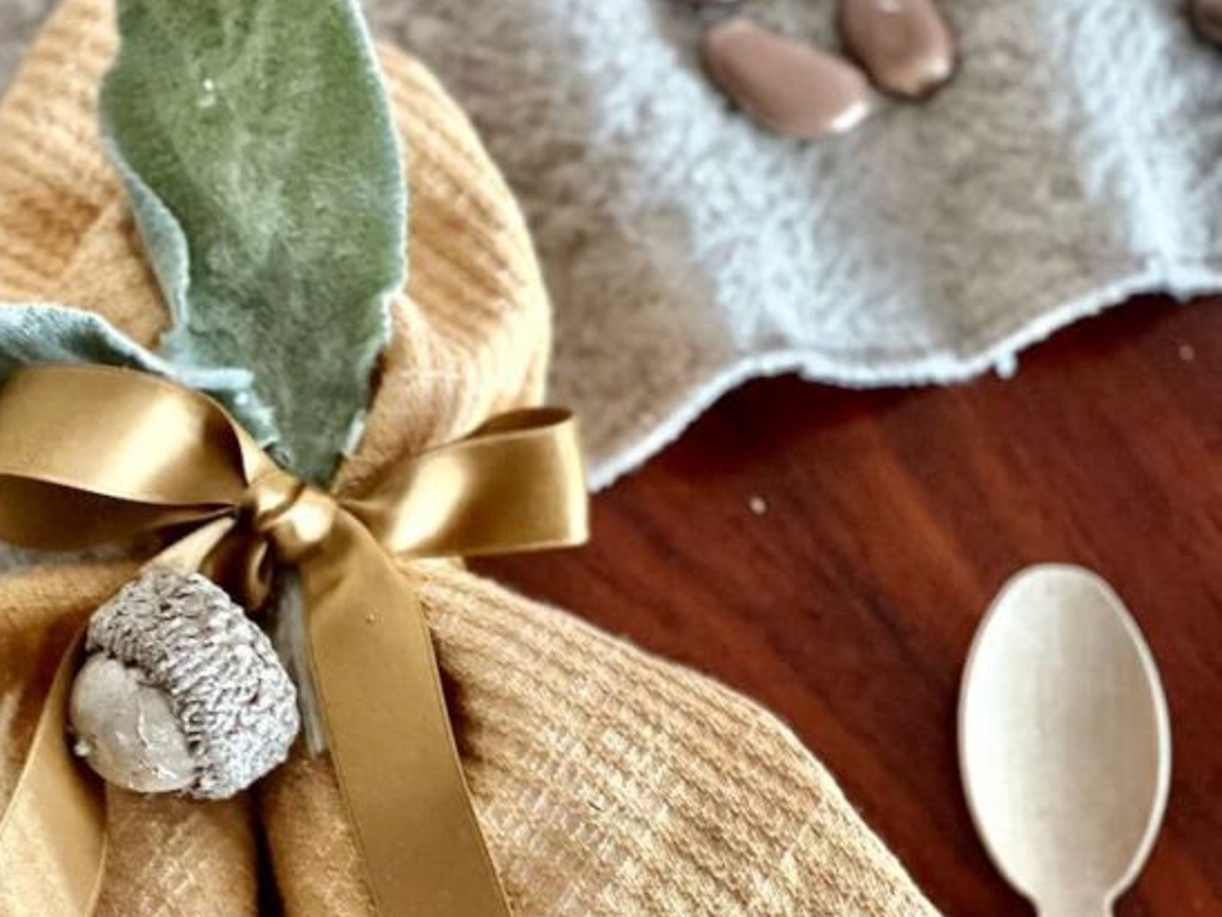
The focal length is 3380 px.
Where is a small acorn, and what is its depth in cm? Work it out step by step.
Location: (179, 690)
Edge pixels: (108, 599), (253, 779)
Size in the image = √((253 - 108)² + (779 - 599)²) = 231 px
Actual size ≈ 3.0 cm
Distance from the camera = focal length × actual size / size in the image = 3380 × 3.0 / 231 = 43.9 cm
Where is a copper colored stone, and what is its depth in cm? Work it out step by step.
Location: (783, 81)
Edge pixels: (701, 41), (864, 117)
Size in the image = √((864 - 701)² + (117 - 41)²) = 180 px
Actual size ≈ 3.0 cm
Distance from the camera = focal length × actual size / size in the image = 3380 × 3.0 / 180 = 56.3 cm
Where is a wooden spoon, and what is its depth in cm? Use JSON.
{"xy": [1069, 869], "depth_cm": 51.8}
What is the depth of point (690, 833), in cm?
46.4
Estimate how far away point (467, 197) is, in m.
0.505
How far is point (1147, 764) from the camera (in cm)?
52.3
